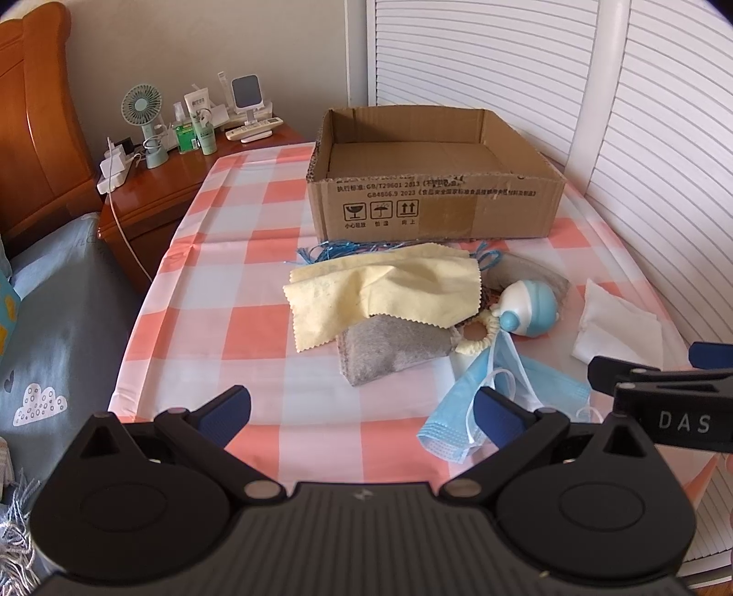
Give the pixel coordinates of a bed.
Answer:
(51,321)

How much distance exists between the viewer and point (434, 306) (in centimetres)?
23.7

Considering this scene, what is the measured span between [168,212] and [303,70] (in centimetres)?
64.0

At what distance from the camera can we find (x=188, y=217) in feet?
1.32

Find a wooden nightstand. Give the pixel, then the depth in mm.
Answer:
(151,193), 571 mm

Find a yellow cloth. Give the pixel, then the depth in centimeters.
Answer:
(390, 289), 25.0 centimeters

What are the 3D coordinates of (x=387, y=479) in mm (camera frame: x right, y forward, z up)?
(16, 198, -109)

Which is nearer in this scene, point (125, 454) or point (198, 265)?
point (125, 454)

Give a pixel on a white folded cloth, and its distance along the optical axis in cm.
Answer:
[619, 330], 23.8 cm

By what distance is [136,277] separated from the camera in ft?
2.02

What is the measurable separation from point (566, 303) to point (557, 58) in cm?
44.9

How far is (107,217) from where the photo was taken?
1.746 ft

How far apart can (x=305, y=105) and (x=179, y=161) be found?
483mm

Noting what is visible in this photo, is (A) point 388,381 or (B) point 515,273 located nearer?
(A) point 388,381

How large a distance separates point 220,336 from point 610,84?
0.59 metres

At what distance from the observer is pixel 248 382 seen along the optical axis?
0.811ft

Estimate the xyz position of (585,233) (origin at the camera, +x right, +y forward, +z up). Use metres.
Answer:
(0.272, 0.345, 0.092)

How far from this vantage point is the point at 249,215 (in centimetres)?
38.7

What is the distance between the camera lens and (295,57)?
0.80m

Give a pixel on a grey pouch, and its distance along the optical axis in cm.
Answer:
(390, 353), 23.7 cm

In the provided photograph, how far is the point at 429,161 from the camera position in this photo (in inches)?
17.14

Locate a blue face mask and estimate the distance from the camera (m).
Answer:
(451, 416), 0.195 m
